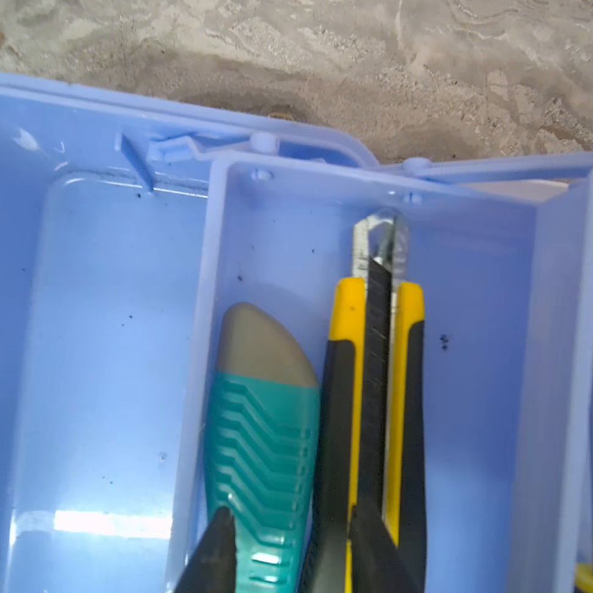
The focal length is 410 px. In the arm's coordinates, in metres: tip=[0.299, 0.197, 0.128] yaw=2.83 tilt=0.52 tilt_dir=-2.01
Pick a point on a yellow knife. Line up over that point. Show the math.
Yellow knife: pixel (345, 341)
Going straight down, the gripper lands at: (273, 482)
Error right in the image: about 0.023 m
Error up in the image: about 0.038 m
Image right, in the arm's axes = (cos(yaw), sin(yaw)) = (cos(2.83), sin(2.83)) = (-0.952, 0.307)
Image up, in the arm's axes = (-sin(yaw), cos(yaw)) = (-0.307, -0.952)
Move = error right * image right + error up * image up = 0.023 * (-0.952, 0.307) + 0.038 * (-0.307, -0.952) = (-0.034, -0.029) m
Goal = tip + move = (0.299, 0.197) + (-0.034, -0.029) = (0.265, 0.168) m
Length of the move = sqrt((-0.034)^2 + (-0.029)^2) = 0.045 m
Already lined up (within 0.02 m)? 0.045 >= 0.02, so no
